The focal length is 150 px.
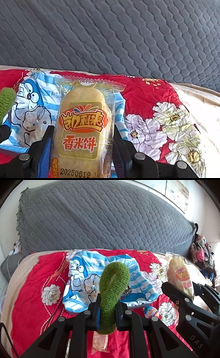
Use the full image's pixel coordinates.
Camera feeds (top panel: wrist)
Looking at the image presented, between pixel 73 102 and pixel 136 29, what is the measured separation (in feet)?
1.90

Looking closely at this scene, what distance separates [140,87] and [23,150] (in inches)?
16.92

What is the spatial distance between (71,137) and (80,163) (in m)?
0.02

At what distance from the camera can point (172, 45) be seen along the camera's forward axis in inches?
25.29

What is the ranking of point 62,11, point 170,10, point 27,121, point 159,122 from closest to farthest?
1. point 27,121
2. point 159,122
3. point 62,11
4. point 170,10

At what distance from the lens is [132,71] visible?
67.8cm

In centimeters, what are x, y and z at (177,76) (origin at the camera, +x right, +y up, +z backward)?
(35.7, 6.7, -70.9)

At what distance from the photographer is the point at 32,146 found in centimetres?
7.8

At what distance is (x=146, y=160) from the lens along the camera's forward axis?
0.243ft

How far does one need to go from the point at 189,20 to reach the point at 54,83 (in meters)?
0.69

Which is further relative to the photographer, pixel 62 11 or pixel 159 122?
pixel 62 11

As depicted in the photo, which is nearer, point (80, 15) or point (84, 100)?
point (84, 100)

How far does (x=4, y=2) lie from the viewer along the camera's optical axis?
45.1cm

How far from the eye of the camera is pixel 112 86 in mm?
118

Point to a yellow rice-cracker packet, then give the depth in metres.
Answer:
[82, 139], 0.089 metres

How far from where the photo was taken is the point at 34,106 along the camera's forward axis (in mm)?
391

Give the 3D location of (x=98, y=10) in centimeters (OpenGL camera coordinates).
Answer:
(-3.7, 33.1, -54.7)

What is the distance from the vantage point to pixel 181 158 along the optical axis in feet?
0.99
